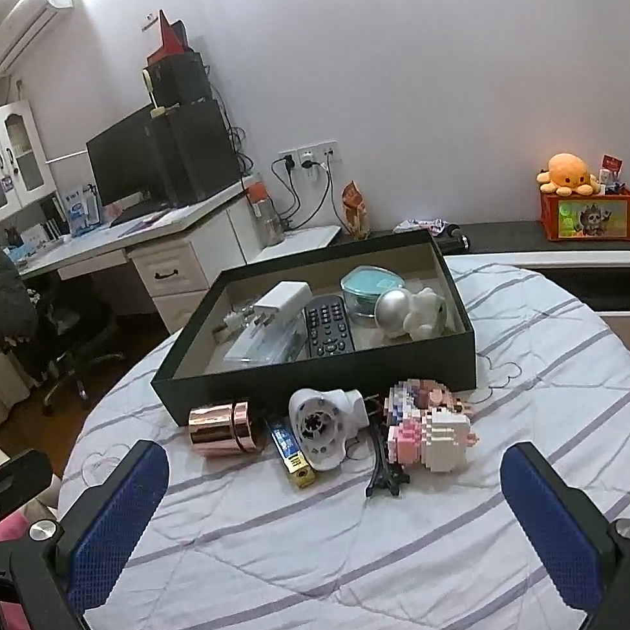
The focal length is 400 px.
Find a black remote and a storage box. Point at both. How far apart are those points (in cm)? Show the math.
Black remote: pixel (330, 337), depth: about 39.0 cm
Storage box: pixel (570, 218), depth: about 107.9 cm
Offset across the image: about 85.6 cm
Depth offset = 107.9 - 39.0 = 68.9 cm
Straight-line distance = sqrt(offset across the image^2 + depth offset^2) = sqrt(85.6^2 + 68.9^2) = 109.9 cm
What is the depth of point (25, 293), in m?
1.392
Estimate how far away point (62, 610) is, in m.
0.042
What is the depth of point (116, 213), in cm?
187.9
